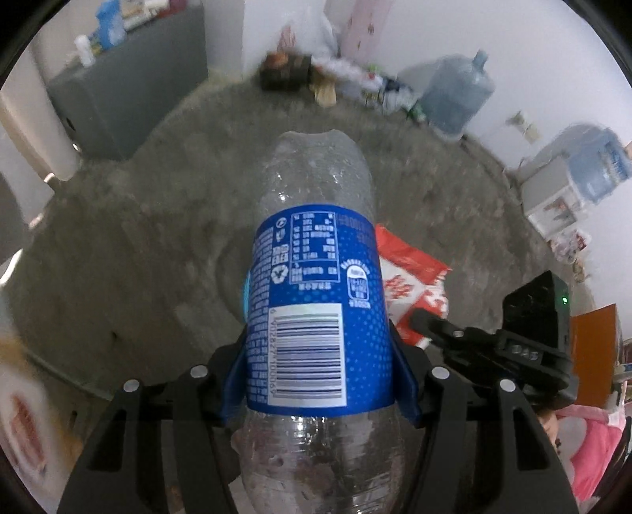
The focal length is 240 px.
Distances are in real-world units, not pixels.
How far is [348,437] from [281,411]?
2.5 cm

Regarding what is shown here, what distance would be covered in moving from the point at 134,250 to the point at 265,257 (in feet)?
2.042

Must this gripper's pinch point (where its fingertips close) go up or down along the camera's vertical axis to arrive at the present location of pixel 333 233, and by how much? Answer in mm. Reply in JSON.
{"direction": "up", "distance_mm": 48}

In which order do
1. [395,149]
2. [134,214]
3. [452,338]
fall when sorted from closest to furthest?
[452,338], [134,214], [395,149]

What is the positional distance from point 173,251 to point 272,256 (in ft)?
1.832

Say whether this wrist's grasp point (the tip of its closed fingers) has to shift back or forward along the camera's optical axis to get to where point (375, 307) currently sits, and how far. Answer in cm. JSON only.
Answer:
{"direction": "back", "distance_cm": 3.6}

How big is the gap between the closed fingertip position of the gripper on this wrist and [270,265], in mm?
51

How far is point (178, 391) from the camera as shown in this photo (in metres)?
0.066

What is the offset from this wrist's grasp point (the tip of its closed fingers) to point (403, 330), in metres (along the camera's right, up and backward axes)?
(0.077, -0.020, -0.067)

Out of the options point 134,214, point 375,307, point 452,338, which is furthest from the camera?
point 134,214

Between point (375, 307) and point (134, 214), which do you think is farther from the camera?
point (134, 214)

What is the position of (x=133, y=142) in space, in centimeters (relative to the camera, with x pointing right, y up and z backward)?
(-62.3, 42.6, -58.0)

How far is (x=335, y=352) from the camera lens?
0.080 meters

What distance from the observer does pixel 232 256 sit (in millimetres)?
566

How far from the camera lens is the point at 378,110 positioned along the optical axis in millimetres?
847

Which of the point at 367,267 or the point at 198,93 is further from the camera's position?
the point at 198,93

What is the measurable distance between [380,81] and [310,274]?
1084 mm

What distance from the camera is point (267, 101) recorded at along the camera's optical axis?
0.760 m

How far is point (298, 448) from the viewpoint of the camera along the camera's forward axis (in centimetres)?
6.8

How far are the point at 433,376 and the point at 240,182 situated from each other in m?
0.669

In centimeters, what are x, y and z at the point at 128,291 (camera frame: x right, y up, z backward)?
(-47.4, -6.1, -48.6)

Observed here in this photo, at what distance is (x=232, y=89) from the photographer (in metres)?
0.762

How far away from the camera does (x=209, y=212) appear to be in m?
0.589

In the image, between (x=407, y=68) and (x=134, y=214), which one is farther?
(x=407, y=68)

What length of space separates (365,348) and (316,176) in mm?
81

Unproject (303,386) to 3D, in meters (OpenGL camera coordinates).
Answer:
(-0.004, -0.040, -0.075)

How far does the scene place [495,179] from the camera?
903 mm
